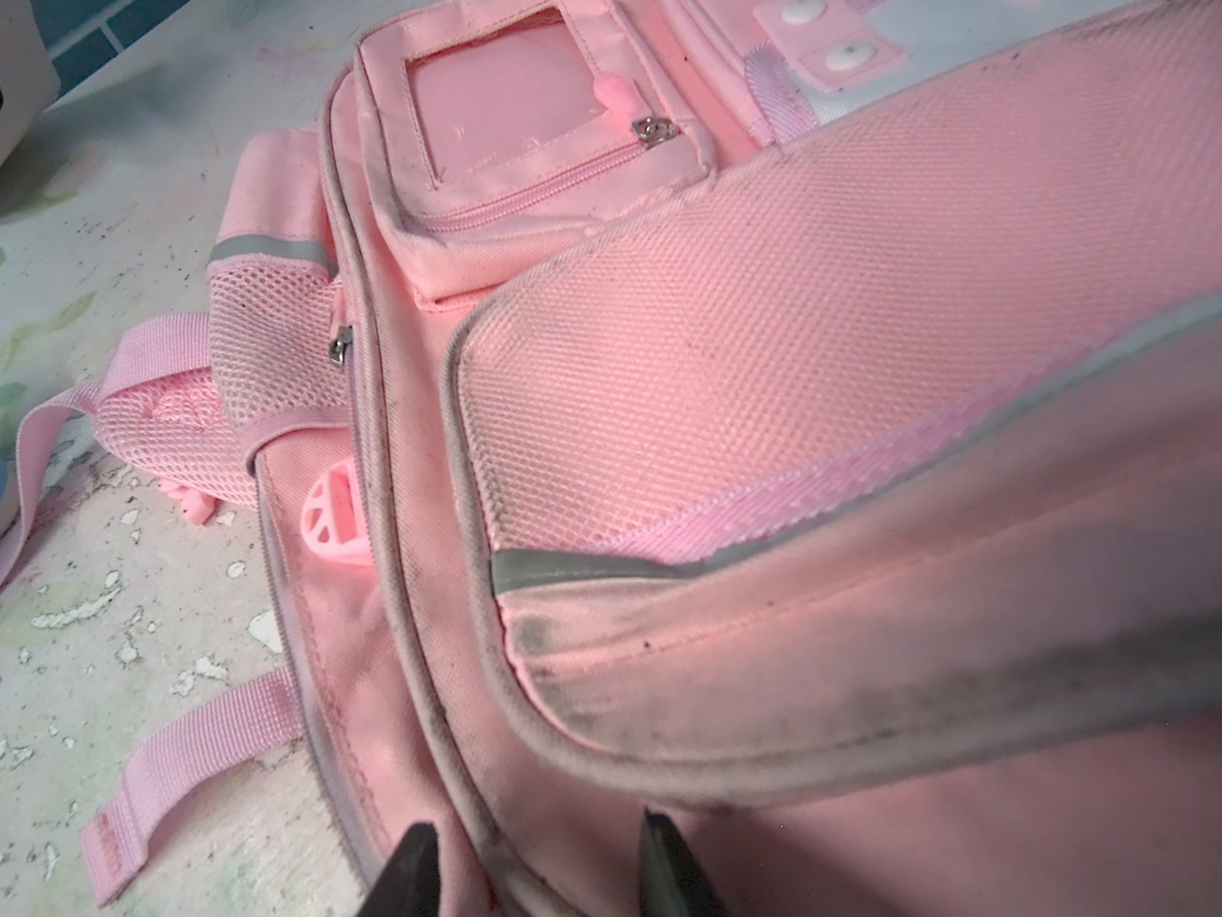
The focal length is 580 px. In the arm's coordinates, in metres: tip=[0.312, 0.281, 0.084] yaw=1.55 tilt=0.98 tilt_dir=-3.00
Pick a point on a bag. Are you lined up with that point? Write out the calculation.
Bag: at (838, 512)
Where the gripper would land if lowered straight down: (583, 851)
Gap right in the picture: about 0.057 m
Gap up in the picture: about 0.047 m
Picture right, in the arm's axes = (cos(yaw), sin(yaw)) = (cos(1.55), sin(1.55)) = (0.021, 1.000)
Picture up, in the arm's axes = (-sin(yaw), cos(yaw)) = (-1.000, 0.021)
Move = gap right * picture right + gap up * picture up = 0.057 * (0.021, 1.000) + 0.047 * (-1.000, 0.021) = (-0.046, 0.058) m
Goal = tip + move = (0.312, 0.281) + (-0.046, 0.058) = (0.266, 0.339) m
Distance to move = sqrt((-0.046)^2 + 0.058^2) = 0.074 m
Lined up (within 0.02 m)? 0.074 >= 0.02, so no
